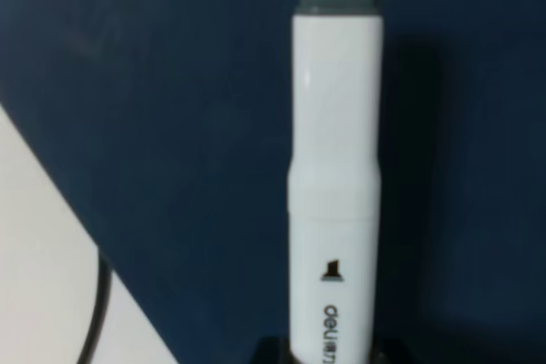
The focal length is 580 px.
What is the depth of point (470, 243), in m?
0.135
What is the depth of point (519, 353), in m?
0.142
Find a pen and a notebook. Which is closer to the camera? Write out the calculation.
Pen: at (336, 221), depth ≈ 9.3 cm
Notebook: at (498, 192), depth ≈ 13.1 cm
Comparison: 9.3 < 13.1
Answer: pen
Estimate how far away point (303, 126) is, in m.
0.090
